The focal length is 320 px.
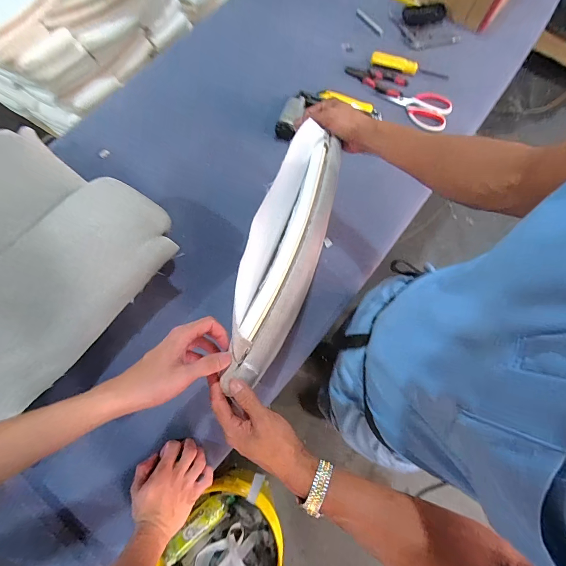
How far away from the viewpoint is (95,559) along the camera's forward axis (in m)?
0.489

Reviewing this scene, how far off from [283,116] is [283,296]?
486 millimetres

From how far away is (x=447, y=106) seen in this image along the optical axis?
2.454ft

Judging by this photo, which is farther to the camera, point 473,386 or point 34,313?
point 34,313

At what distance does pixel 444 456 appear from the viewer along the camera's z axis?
307 mm

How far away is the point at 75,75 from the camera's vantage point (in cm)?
112.2

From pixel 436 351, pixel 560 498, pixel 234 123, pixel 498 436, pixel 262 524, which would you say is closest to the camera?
pixel 560 498

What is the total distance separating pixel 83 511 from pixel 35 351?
10.96 inches

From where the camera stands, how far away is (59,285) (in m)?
0.511

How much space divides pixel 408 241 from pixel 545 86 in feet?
3.723

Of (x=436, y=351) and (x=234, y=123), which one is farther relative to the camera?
(x=234, y=123)

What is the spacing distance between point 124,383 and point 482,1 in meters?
1.123

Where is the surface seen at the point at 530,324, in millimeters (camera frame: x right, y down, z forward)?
(178, 30, 229)

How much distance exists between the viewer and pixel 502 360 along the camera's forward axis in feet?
0.792

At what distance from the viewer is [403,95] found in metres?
0.777

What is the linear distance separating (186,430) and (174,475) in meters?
0.069

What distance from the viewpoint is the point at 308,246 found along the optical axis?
1.504 feet

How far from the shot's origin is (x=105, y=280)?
524 millimetres

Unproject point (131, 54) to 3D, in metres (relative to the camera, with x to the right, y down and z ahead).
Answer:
(-0.600, -0.902, 1.262)

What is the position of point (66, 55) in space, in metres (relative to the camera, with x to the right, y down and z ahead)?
(-0.725, -0.762, 1.070)

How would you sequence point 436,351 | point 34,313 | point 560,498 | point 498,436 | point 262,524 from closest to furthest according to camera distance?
point 560,498 → point 498,436 → point 436,351 → point 34,313 → point 262,524

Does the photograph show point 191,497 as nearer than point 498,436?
No

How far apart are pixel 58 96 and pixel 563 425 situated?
1514 millimetres
